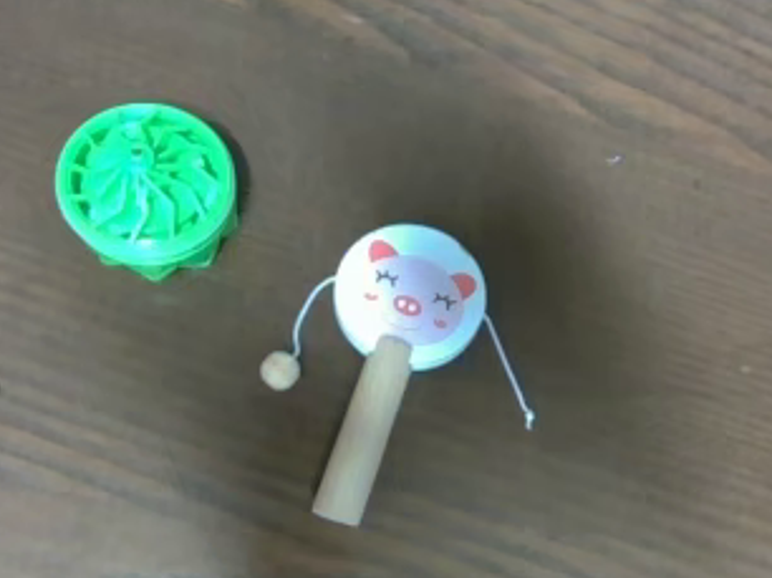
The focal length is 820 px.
### From the camera's view, can you rule out the green round toy being to the right of the pig-faced rattle drum?
yes

### In the camera's view, should the gripper head right or left to get from the green round toy to the pig-faced rattle drum?
right

### Going from the top of the image toward the bottom, which do you get to later: the green round toy or the pig-faced rattle drum?
the pig-faced rattle drum

### Would a line sliding down from the top of the photo reach the pig-faced rattle drum before the green round toy?
no

